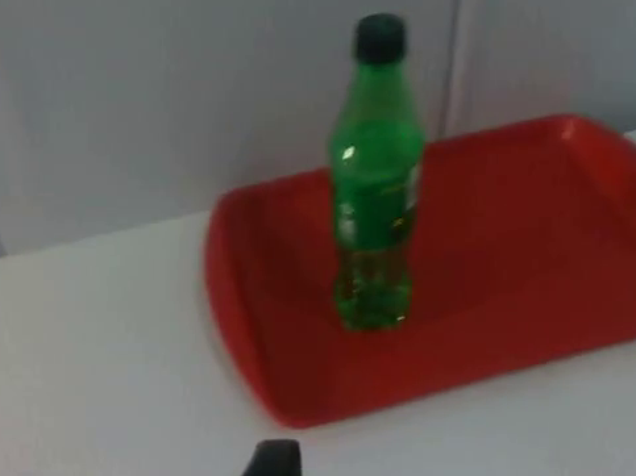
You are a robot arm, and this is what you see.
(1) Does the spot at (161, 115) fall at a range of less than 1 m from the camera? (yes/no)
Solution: Yes
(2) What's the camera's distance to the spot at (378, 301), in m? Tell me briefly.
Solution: The z-distance from the camera to the spot at (378, 301) is 0.592 m.
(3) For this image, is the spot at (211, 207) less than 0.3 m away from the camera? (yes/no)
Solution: No
